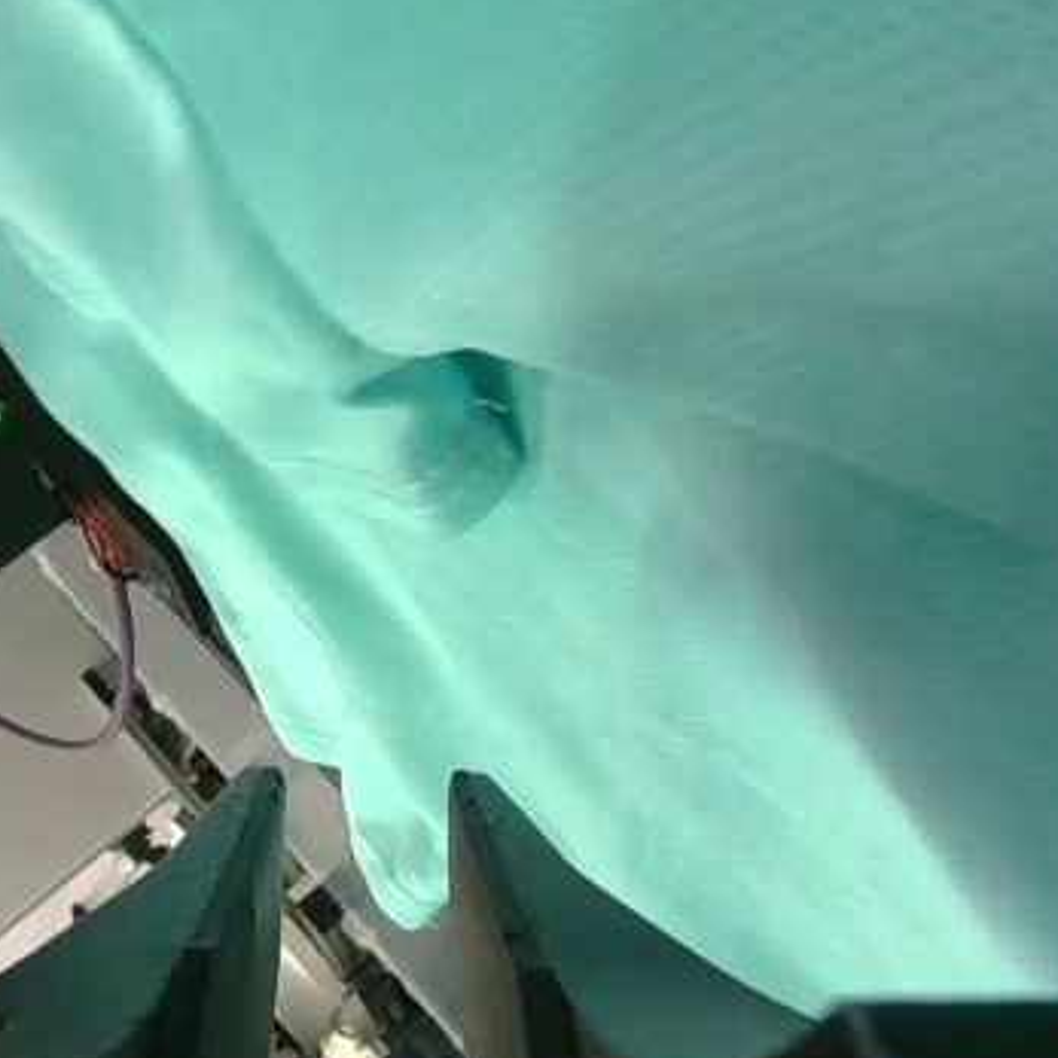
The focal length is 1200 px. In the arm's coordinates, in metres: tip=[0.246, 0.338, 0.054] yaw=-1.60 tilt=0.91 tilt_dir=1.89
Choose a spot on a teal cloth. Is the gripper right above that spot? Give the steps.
Teal cloth: at (815, 623)
Where the gripper would land: (621, 574)
Error right in the picture ≈ 0.024 m
Error up in the picture ≈ 0.023 m (as if seen from straight overhead; perspective puts the point's pixel below the landing spot)
Picture right, in the arm's axes = (cos(yaw), sin(yaw)) = (cos(-1.60), sin(-1.60)) = (-0.029, -1.000)
Picture up, in the arm's axes = (-sin(yaw), cos(yaw)) = (1.000, -0.029)
Move = error right * picture right + error up * picture up = 0.024 * (-0.029, -1.000) + 0.023 * (1.000, -0.029) = (0.022, -0.025) m
New position = tip + move = (0.246, 0.338) + (0.022, -0.025) = (0.268, 0.313) m
Length of the move = sqrt(0.022^2 + (-0.025)^2) = 0.033 m
Lined up (within 0.02 m)? 0.033 >= 0.02, so no
